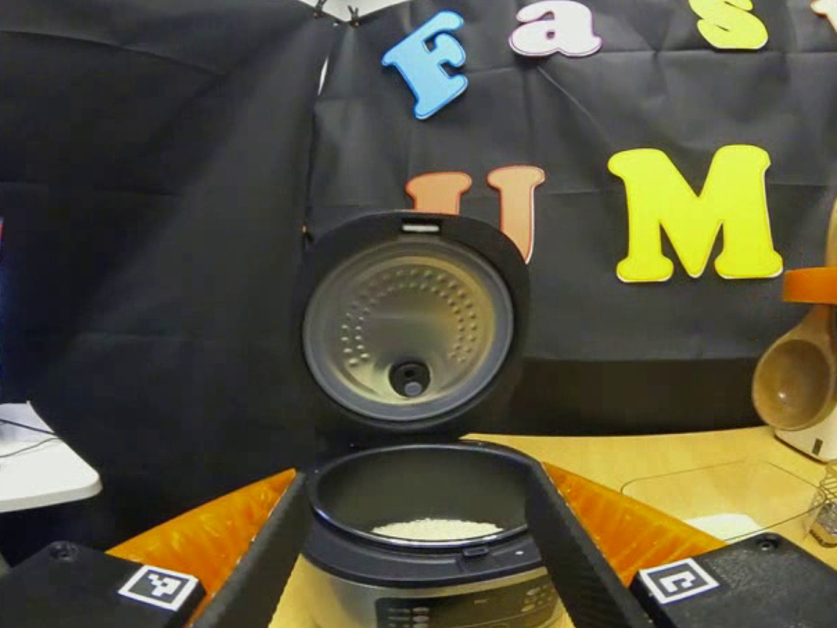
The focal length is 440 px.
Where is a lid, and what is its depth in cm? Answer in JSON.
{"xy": [416, 280], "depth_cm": 36.7}
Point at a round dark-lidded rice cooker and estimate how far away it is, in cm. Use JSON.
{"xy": [421, 578], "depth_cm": 18.0}
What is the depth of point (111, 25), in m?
0.607
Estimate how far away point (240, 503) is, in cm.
11.5
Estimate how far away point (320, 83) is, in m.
1.113
